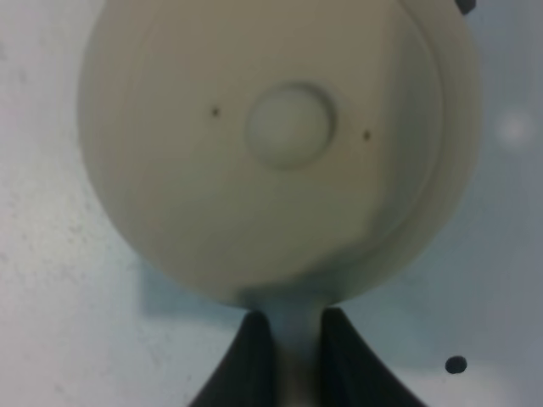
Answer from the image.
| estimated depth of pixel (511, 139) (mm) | 175 |
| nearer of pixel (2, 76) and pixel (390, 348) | pixel (2, 76) |
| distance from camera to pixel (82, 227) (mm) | 166 |
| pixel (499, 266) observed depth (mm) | 184 |
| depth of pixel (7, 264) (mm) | 165 |
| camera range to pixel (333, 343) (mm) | 98 |
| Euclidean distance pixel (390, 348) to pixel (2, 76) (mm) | 154 |
